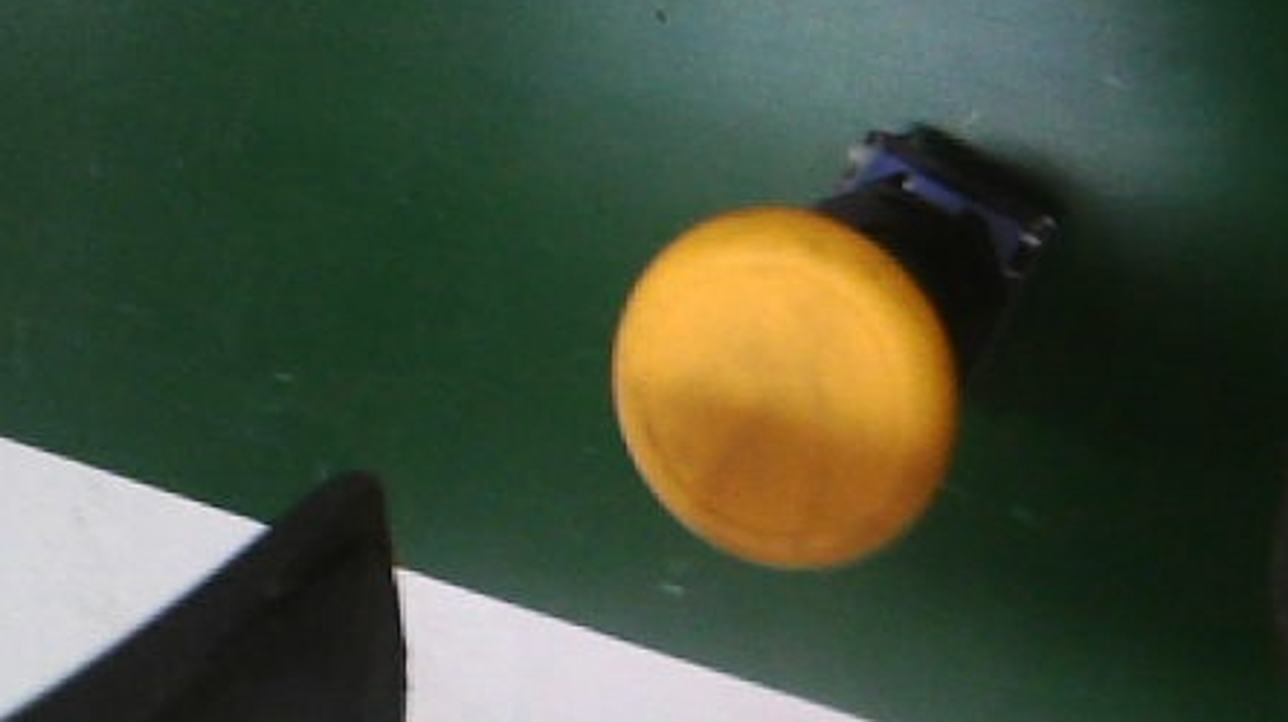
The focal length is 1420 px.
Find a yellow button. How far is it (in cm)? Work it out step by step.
Position in the image: (784, 361)
Opposite edges: (628, 308), (947, 468)
Size in the image = √((947 - 628)² + (468 - 308)²) = 357 px
True size ≈ 3.7 cm
Distance = focal length · true size / size in the image = 1420 · 3.7 / 357 = 14.7 cm
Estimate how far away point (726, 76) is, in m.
0.227
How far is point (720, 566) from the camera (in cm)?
23.6
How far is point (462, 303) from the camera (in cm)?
24.7
